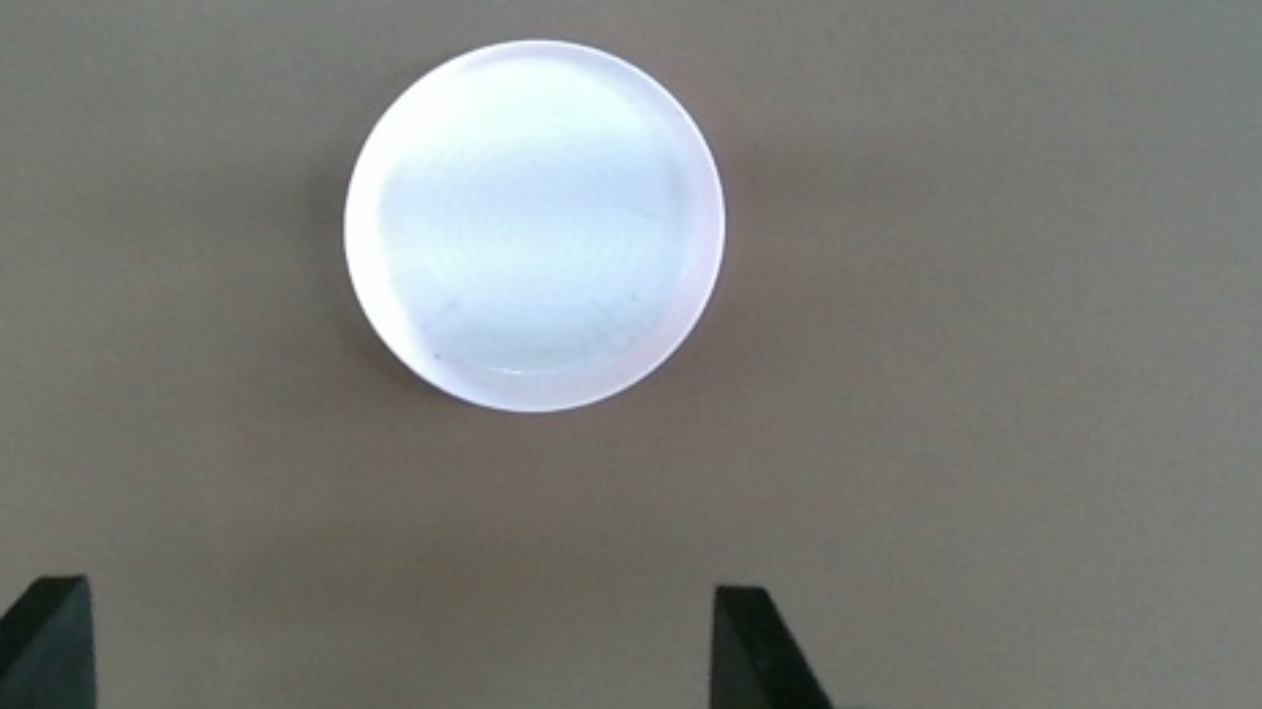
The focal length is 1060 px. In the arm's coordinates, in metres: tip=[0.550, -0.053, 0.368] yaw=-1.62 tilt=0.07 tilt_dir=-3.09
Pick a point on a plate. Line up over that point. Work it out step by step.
Plate: pixel (538, 192)
Going straight down, the gripper lands at: (446, 211)
Gap right in the image: about 0.046 m
Gap up in the image: about 0.009 m
Image right, in the arm's axes = (cos(yaw), sin(yaw)) = (cos(-1.62), sin(-1.62)) = (-0.049, -0.999)
Image up, in the arm's axes = (-sin(yaw), cos(yaw)) = (0.999, -0.049)
Move = gap right * image right + gap up * image up = 0.046 * (-0.049, -0.999) + 0.009 * (0.999, -0.049) = (0.007, -0.046) m
Target = tip + move = (0.550, -0.053) + (0.007, -0.046) = (0.557, -0.099) m
Distance to move = sqrt(0.007^2 + (-0.046)^2) = 0.047 m
Lined up already (within 0.02 m)? 0.047 >= 0.02, so no
